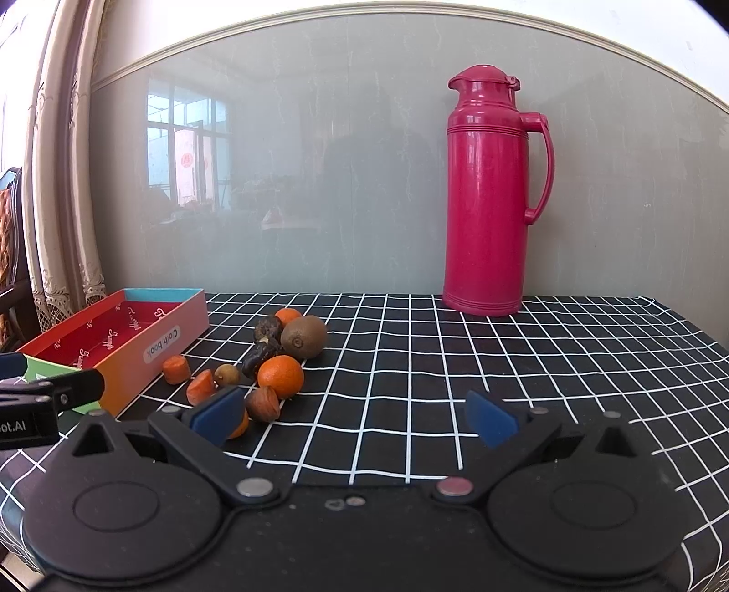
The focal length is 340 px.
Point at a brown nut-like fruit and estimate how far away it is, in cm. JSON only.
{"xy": [263, 404], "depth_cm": 26.0}
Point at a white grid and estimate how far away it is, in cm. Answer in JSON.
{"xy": [524, 364], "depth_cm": 34.4}
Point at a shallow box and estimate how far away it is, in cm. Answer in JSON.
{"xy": [155, 351], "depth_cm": 32.4}
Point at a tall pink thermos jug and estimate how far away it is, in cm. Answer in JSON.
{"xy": [490, 196], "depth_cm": 43.0}
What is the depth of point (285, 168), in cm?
55.6
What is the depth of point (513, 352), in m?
0.372
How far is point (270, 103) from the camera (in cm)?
51.6
